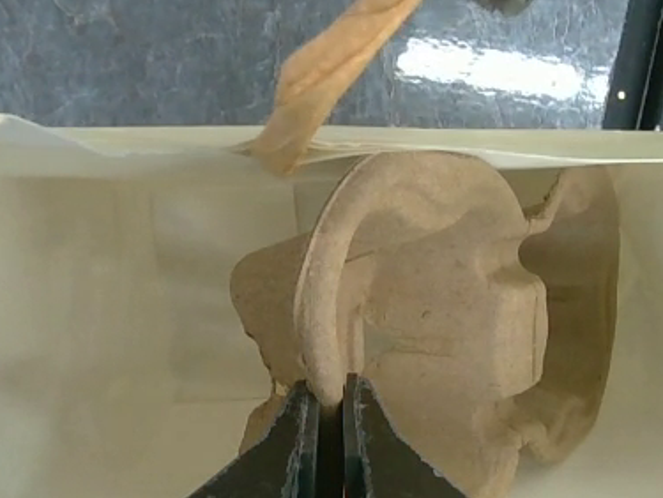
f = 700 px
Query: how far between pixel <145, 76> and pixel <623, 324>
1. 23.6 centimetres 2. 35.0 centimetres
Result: 1.
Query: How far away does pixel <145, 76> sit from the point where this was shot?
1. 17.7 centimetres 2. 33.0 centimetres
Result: 2.
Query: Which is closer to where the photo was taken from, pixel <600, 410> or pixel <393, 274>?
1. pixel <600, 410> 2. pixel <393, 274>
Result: 2.
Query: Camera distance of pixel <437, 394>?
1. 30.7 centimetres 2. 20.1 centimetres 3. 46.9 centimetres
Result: 2.
